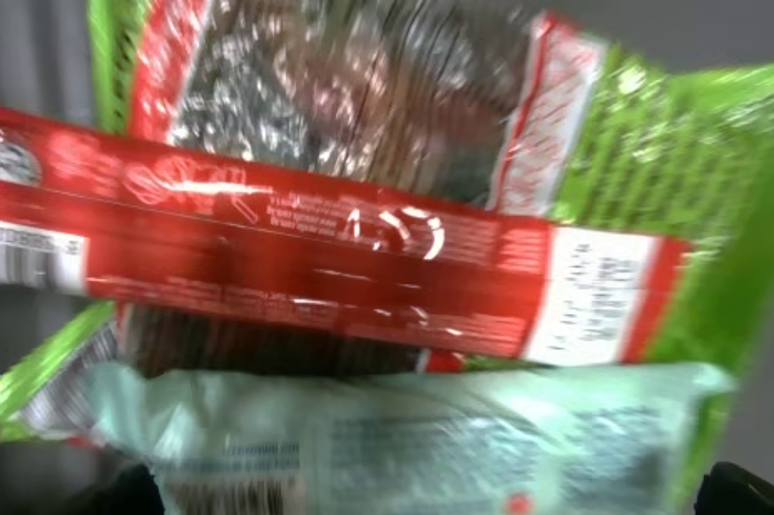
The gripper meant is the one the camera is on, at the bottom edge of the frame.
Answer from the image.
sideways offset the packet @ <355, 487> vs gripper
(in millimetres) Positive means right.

-14

